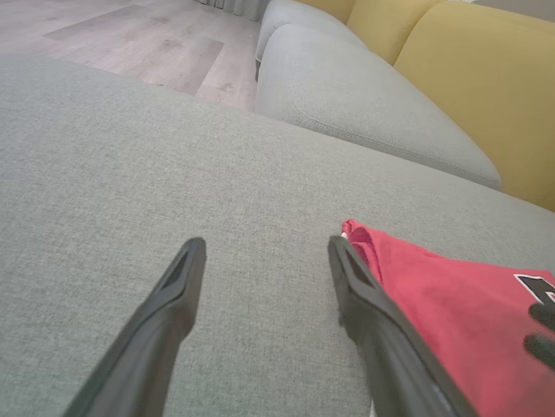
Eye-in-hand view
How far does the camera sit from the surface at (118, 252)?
It's 18.6cm away.

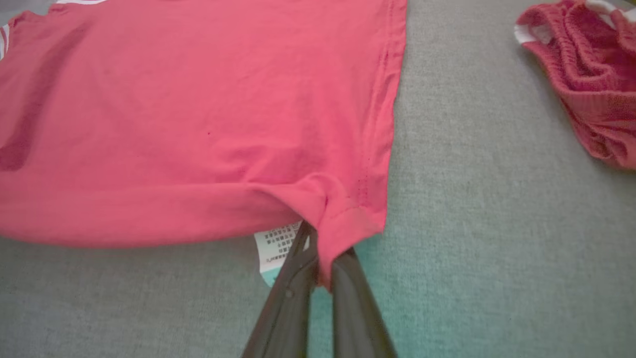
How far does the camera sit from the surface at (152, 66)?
It's 20.6cm away.

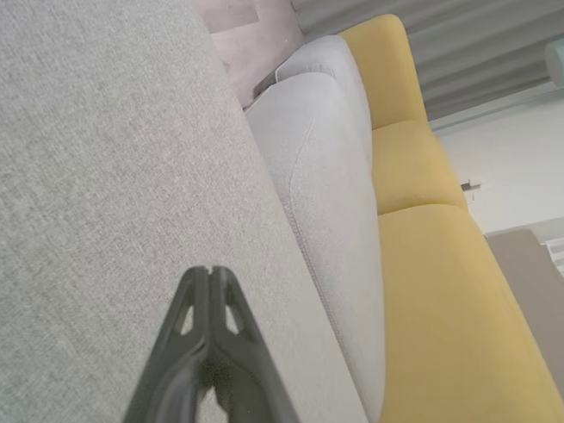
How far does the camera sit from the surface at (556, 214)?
It's 193.7cm away.

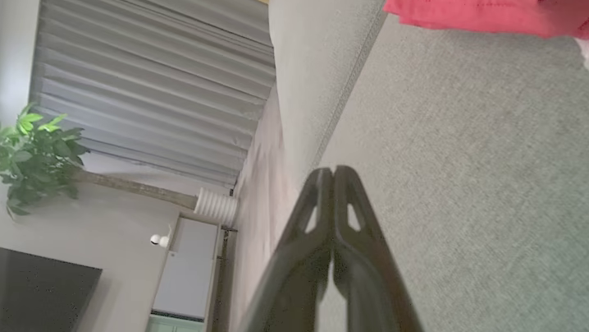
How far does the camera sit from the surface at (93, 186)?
It's 374.0cm away.

